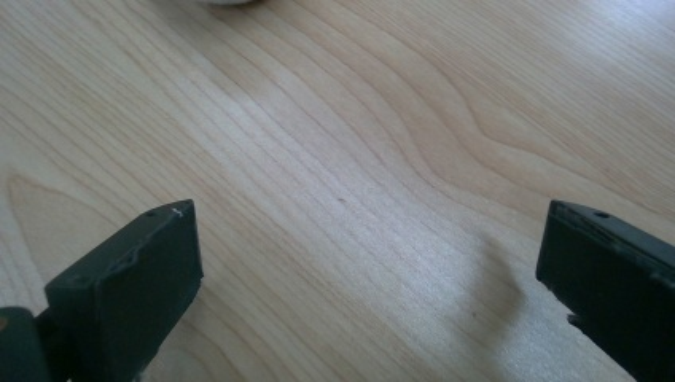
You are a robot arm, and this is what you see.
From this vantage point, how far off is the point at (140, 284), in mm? 63 mm
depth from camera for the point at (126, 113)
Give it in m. 0.124 m
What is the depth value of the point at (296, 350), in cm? 9.7 cm
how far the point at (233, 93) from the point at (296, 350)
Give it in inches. 3.6 in
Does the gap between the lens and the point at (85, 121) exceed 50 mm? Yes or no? yes
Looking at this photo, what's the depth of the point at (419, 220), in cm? 11.2 cm
